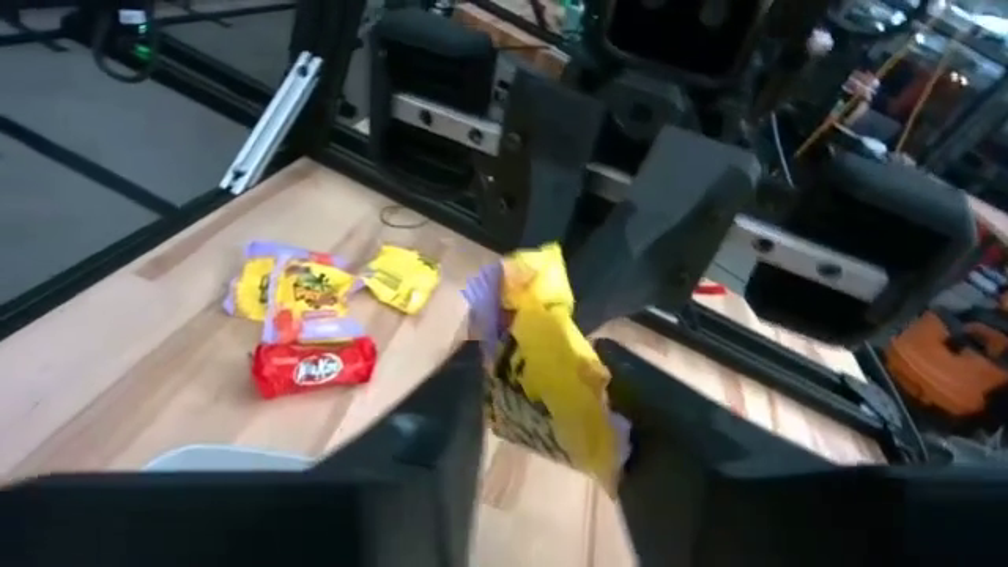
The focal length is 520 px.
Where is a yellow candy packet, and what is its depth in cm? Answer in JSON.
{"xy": [547, 372], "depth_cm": 9.7}
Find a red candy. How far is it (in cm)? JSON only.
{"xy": [295, 369], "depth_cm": 32.5}
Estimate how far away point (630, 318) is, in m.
0.568
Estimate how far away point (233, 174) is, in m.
0.461
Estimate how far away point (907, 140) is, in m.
3.927
